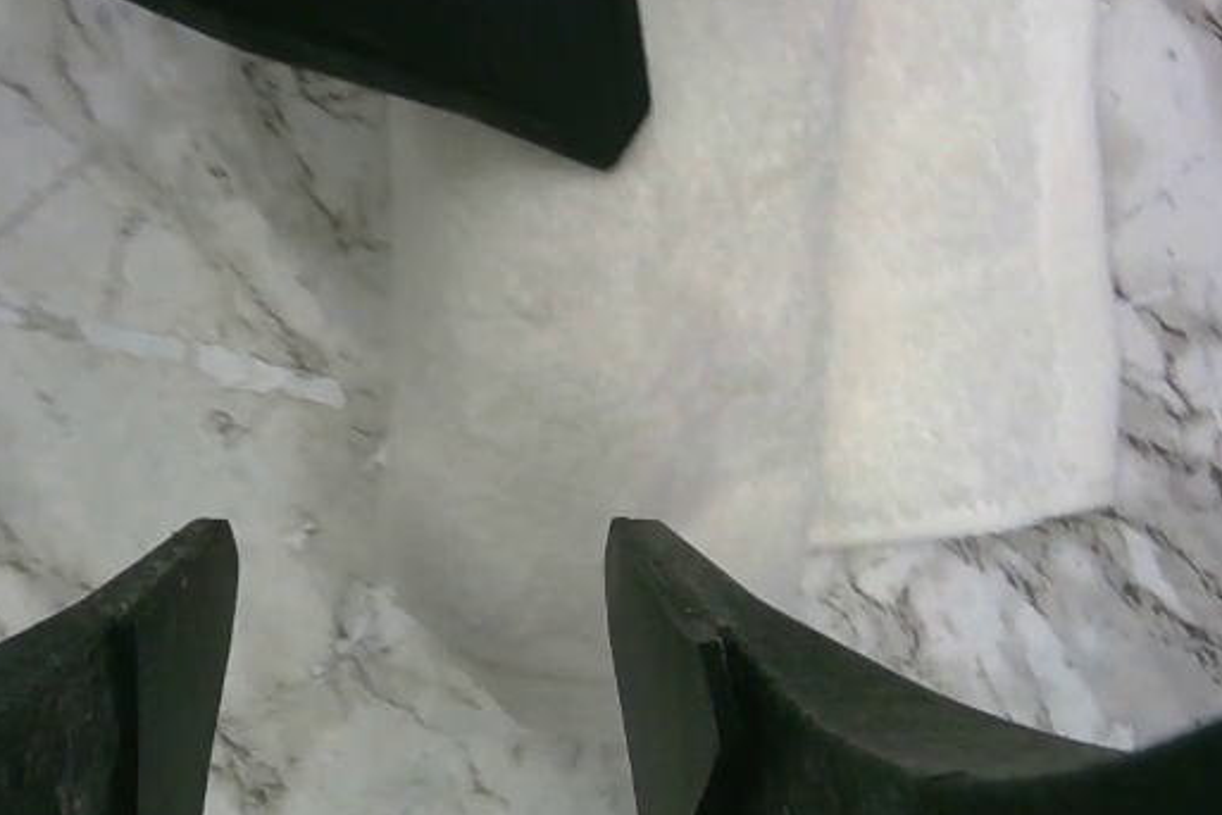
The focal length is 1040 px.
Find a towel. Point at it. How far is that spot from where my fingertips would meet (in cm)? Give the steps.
Where the fingertips would meet: at (422, 540), depth: about 14.9 cm
Towel: at (753, 339), depth: about 17.5 cm
Ahead = object depth - fingertip depth = 17.5 - 14.9 = 2.6 cm
Right of the fingertips: about 5.5 cm
Down from the fingertips: about -3.1 cm
Total distance = sqrt(ahead^2 + right^2 + down^2) = sqrt(2.6^2 + 5.5^2 + (-3.1)^2) = 6.8 cm
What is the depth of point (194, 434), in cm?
22.8
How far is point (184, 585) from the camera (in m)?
0.119
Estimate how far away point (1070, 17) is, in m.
0.200
